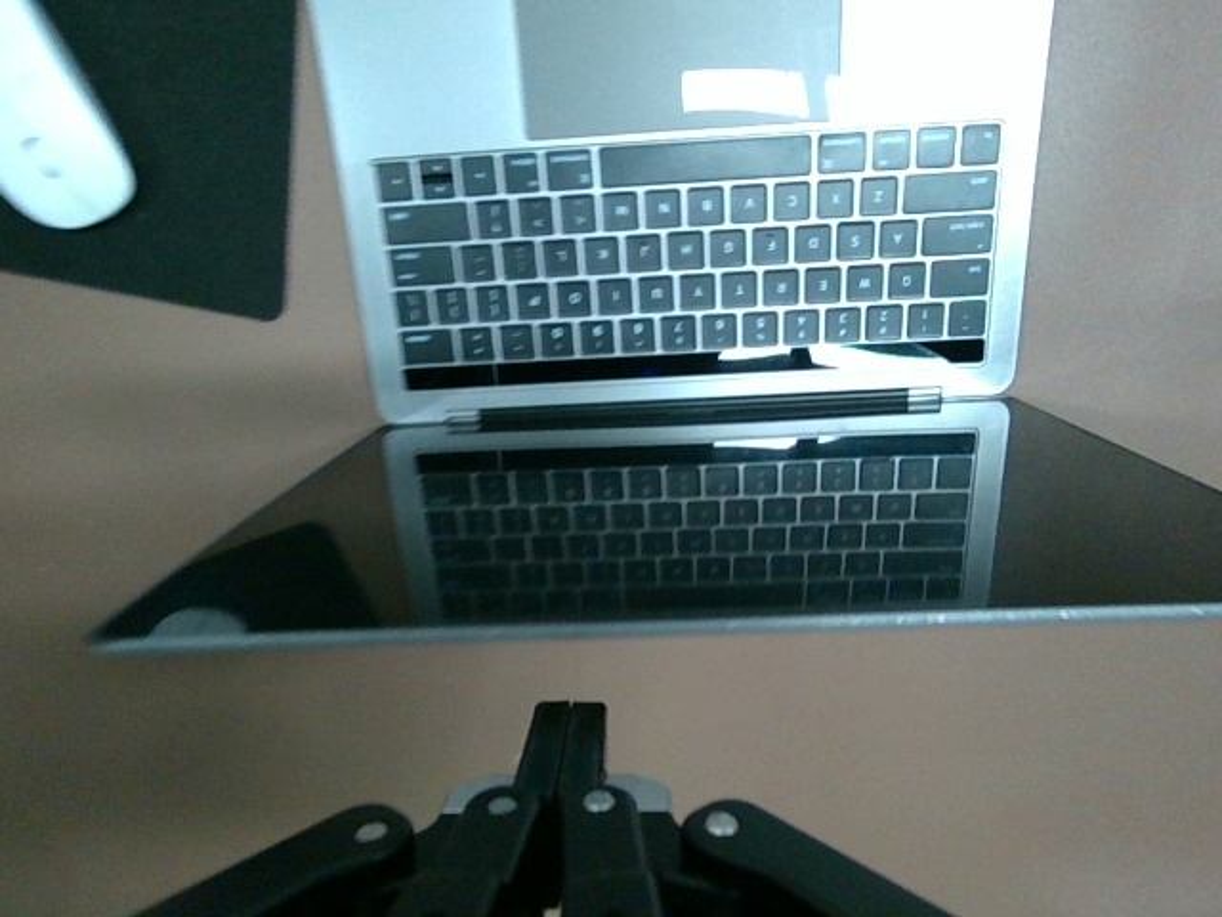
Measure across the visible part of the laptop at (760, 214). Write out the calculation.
True size ≈ 30.2 cm
Edges: (346, 214), (1030, 214)
Size in the image = 1030 - 346 = 684 px
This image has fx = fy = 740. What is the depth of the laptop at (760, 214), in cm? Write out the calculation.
Depth = focal length * true size / size in the image = 740 * 30.2 / 684 = 32.7 cm
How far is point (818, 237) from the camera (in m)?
0.33
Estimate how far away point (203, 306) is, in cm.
35.2
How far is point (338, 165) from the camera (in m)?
0.33
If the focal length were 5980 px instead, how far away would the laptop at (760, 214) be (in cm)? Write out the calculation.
Depth = focal length * true size / size in the image = 5980 * 30.2 / 684 = 264.0 cm
